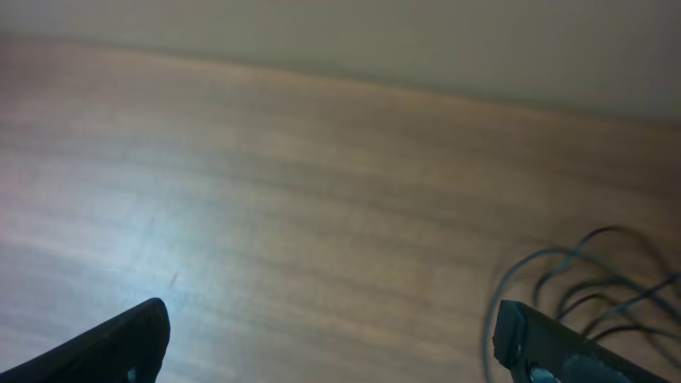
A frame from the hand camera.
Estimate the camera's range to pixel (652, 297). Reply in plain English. From the lens, pixel (652, 297) is about 363 mm away.
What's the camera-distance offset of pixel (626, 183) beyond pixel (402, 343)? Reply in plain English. Depth-wise, pixel (626, 183) exceeds pixel (402, 343) by 100 mm.
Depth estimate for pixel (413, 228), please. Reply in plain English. Looking through the camera, pixel (413, 228) is about 416 mm away.
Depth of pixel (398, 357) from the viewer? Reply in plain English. Pixel (398, 357) sits 337 mm from the camera.
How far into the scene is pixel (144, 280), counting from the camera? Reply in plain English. Seen from the camera, pixel (144, 280) lies at a depth of 387 mm.
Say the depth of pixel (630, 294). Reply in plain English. Pixel (630, 294) is at a depth of 365 mm.
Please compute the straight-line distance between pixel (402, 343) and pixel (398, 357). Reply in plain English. Pixel (398, 357) lies at a distance from pixel (402, 343) of about 15 mm.
